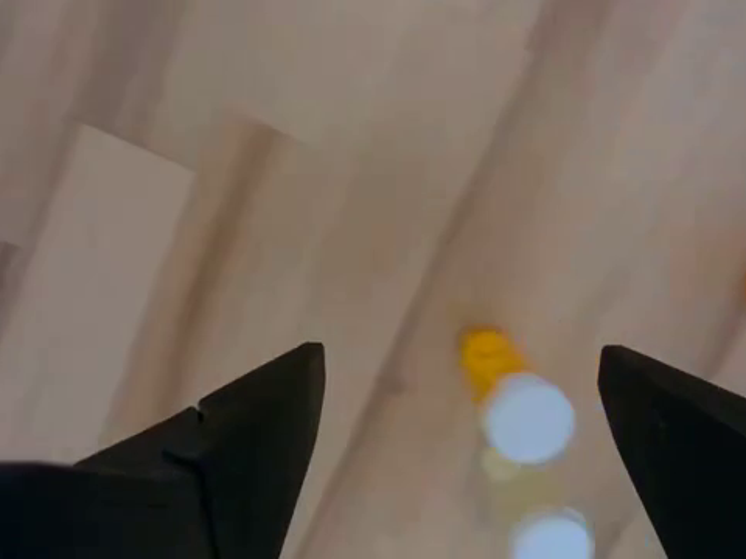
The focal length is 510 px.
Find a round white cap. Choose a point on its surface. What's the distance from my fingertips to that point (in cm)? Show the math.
Where the fingertips would meet: pixel (471, 372), depth ≈ 11.0 cm
Round white cap: pixel (530, 416), depth ≈ 14.7 cm
Ahead = object depth - fingertip depth = 14.7 - 11.0 = 3.7 cm
Right of the fingertips ≈ 2.1 cm
Down from the fingertips ≈ 2.0 cm
Straight-line distance = √(ahead² + right² + down²) = √(3.7² + 2.1² + 2.0²) = 4.7 cm
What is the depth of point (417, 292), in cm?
19.9
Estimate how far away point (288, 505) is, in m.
0.087
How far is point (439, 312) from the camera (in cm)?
20.2
